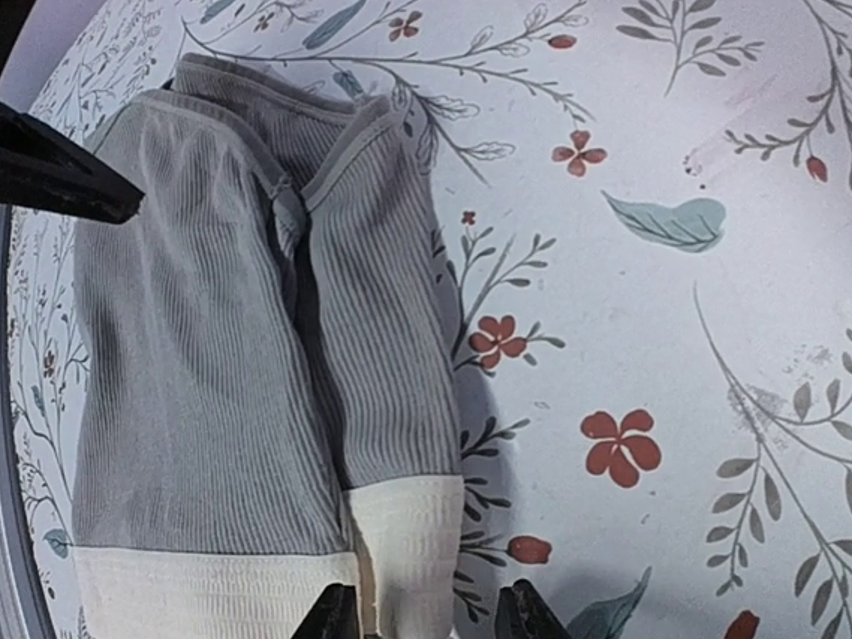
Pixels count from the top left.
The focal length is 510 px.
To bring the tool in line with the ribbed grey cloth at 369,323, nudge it left.
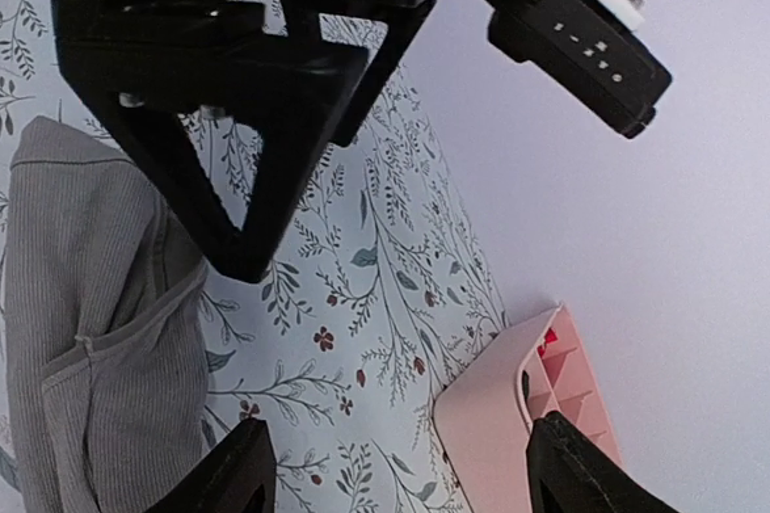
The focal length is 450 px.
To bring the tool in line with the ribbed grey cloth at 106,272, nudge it left.
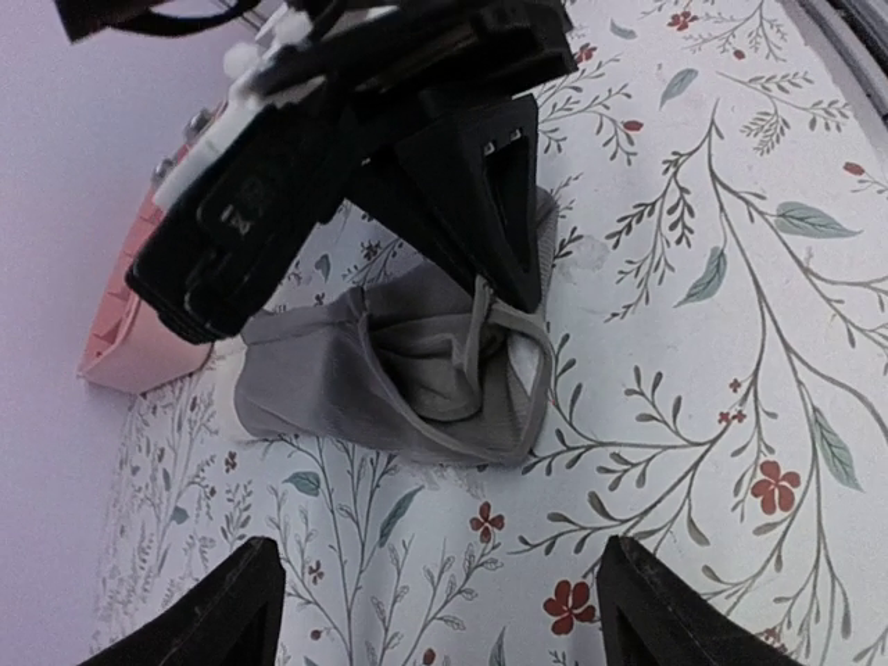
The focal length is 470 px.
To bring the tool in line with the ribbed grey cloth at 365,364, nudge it left.
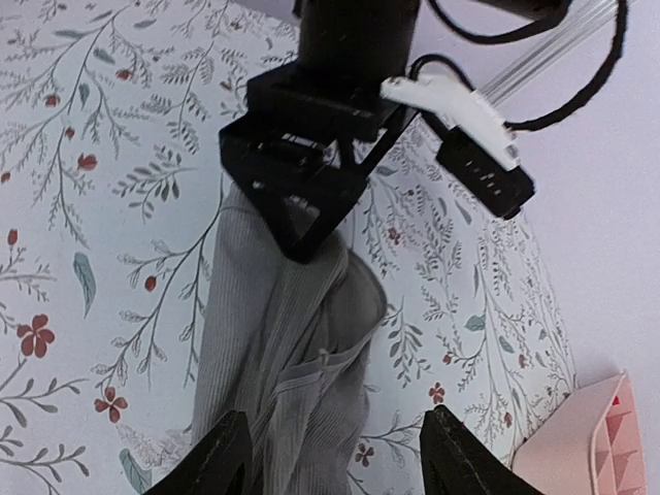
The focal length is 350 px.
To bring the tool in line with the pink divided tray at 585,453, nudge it right.
